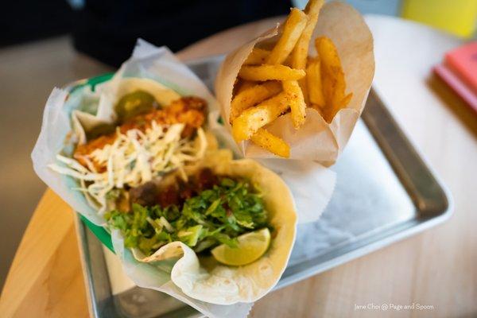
Tell me if the lime wedge would slide into a 1.9in opening without touching the sides.

yes

dist the soft flour tortilla seen at 246,275 to the fried fish piece seen at 143,123 (inches)? Reply in plain English.

The distance is about 6.7in.

Which is larger when measured along its greatest length, the fried fish piece or the lime wedge? Reply in plain English.

The fried fish piece, I'd say.

